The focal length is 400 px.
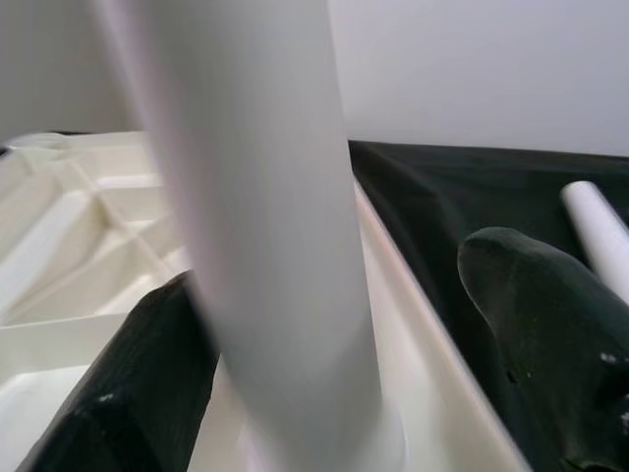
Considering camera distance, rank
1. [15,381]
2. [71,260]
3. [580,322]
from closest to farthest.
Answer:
[580,322] < [15,381] < [71,260]

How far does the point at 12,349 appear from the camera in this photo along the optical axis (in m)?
0.197

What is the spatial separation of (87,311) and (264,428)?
18.5 centimetres

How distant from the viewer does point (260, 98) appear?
57 mm

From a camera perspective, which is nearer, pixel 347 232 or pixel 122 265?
pixel 347 232

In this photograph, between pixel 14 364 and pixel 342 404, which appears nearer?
pixel 342 404

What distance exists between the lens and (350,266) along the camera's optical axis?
78mm

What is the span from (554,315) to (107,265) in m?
0.275

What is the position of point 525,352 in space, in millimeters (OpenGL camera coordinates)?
(38, -22, -71)

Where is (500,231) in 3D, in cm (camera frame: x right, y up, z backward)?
(4.3, 0.0, -9.2)

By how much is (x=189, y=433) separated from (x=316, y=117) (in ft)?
0.191

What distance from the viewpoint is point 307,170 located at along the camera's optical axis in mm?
63

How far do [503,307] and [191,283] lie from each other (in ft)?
0.200

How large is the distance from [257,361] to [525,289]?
5.2cm

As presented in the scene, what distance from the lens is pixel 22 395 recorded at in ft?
0.582

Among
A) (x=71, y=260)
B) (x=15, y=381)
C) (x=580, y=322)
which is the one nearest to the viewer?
(x=580, y=322)

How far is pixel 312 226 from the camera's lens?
0.217 ft

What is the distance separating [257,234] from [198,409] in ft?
0.113

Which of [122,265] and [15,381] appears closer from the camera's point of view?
[15,381]

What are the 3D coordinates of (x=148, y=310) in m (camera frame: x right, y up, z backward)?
(-0.029, -0.014, -0.070)

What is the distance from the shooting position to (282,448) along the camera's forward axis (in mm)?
90

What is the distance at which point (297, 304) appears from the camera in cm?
7.0

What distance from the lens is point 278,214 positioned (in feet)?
0.204
